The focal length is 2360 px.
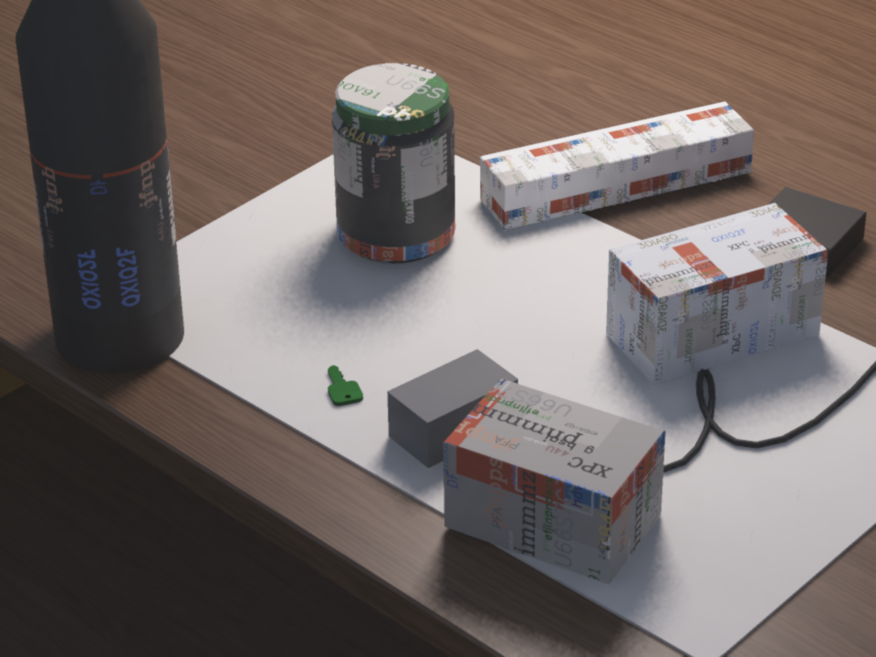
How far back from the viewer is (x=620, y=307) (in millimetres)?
1571

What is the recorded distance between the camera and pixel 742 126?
1.75m

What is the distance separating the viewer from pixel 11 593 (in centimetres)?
271.2

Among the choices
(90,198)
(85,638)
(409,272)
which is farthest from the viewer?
(85,638)

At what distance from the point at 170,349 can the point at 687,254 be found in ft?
1.15

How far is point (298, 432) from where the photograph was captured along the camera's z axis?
152.2 centimetres

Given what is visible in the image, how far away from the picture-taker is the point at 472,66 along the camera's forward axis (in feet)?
6.28

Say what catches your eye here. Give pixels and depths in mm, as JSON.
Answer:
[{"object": "box", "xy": [554, 479], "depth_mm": 1372}]

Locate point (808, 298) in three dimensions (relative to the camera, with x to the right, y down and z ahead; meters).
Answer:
(0.247, -0.020, 1.576)

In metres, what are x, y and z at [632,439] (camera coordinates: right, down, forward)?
(0.116, 0.066, 1.402)

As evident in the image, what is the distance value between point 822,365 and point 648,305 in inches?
5.22

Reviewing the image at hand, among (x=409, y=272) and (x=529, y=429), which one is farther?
(x=409, y=272)

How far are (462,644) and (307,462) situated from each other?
187mm

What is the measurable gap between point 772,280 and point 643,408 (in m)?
0.12

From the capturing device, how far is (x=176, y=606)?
2691 mm

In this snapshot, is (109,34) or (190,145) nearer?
(109,34)

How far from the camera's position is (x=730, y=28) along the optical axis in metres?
1.96

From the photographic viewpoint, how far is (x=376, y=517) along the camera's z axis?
145.2cm
